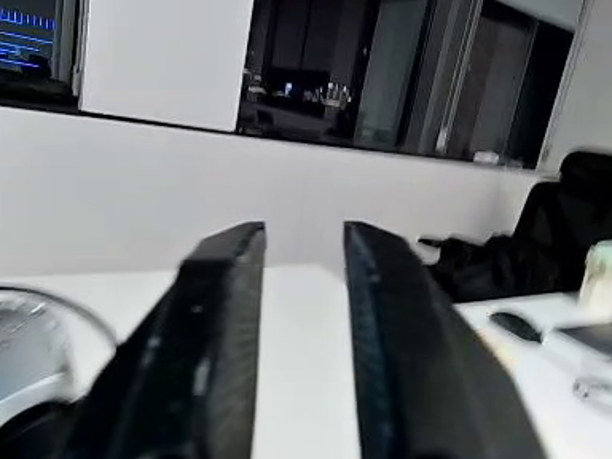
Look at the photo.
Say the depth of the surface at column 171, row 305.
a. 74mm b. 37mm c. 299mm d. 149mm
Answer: a. 74mm
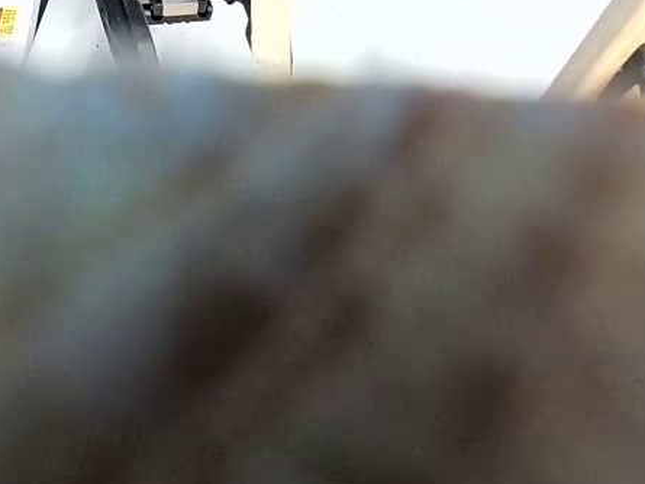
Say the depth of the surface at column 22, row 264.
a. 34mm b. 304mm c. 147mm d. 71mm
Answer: d. 71mm
